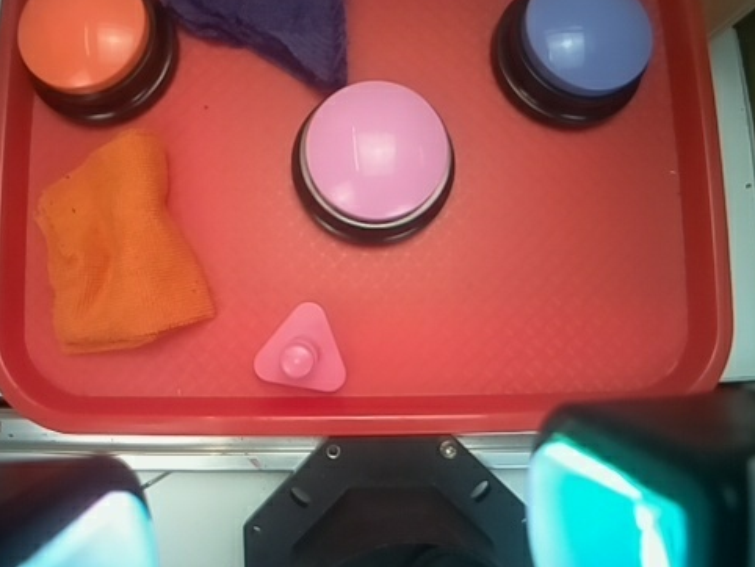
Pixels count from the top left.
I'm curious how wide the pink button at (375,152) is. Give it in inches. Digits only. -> 3.0
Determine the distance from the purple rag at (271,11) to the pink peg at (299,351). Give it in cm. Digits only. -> 18.4
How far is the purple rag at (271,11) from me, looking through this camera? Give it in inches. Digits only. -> 10.8
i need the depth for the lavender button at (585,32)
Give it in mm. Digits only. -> 260
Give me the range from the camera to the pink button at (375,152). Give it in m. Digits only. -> 0.254
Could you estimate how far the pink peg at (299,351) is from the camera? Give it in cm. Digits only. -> 26.8
